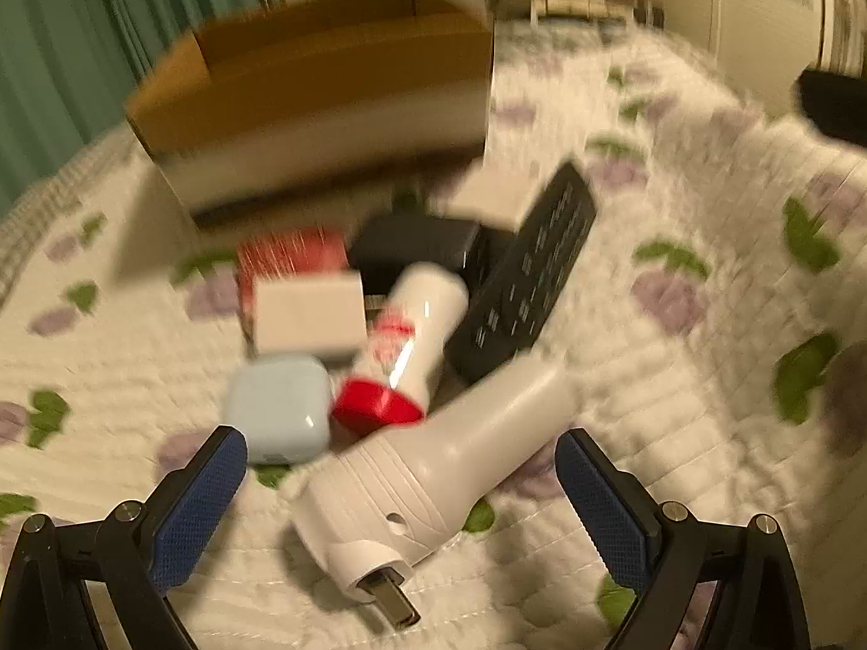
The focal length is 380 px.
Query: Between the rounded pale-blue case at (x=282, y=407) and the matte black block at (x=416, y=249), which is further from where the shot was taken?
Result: The matte black block
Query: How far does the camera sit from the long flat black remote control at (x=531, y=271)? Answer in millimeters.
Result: 161 mm
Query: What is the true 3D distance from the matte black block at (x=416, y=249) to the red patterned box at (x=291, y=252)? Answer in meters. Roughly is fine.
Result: 0.08 m
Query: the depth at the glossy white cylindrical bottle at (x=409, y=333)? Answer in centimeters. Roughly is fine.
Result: 15 cm
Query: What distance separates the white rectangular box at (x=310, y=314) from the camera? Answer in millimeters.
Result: 176 mm
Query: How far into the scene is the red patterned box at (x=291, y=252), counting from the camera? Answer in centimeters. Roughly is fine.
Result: 22 cm
